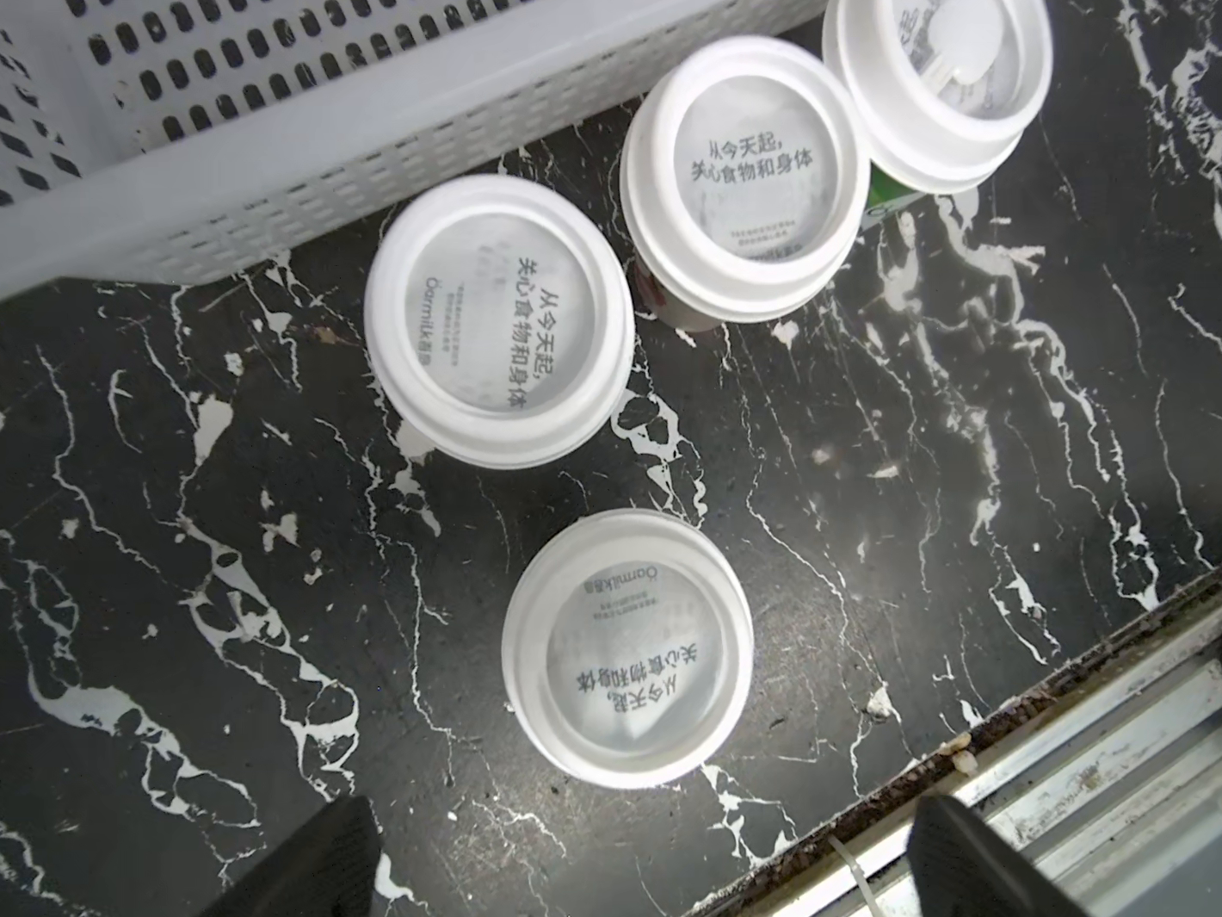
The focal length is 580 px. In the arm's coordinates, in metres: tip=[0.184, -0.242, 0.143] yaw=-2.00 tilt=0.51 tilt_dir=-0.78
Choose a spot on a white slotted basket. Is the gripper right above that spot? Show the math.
White slotted basket: pixel (101, 137)
Where the gripper would land: (604, 698)
Offset right in the picture ≈ -0.161 m
Offset up in the picture ≈ 0.165 m
Picture right, in the arm's axes = (cos(yaw), sin(yaw)) = (cos(-2.00), sin(-2.00)) = (-0.416, -0.909)
Picture up, in the arm's axes = (-sin(yaw), cos(yaw)) = (0.909, -0.416)
Move = offset right × picture right + offset up × picture up = -0.161 × (-0.416, -0.909) + 0.165 × (0.909, -0.416) = (0.217, 0.078) m
New position = tip + move = (0.184, -0.242) + (0.217, 0.078) = (0.401, -0.164) m
Distance to move = √(0.217² + 0.078²) = 0.231 m
Lined up (within 0.02 m)? 0.231 ≥ 0.02, so no
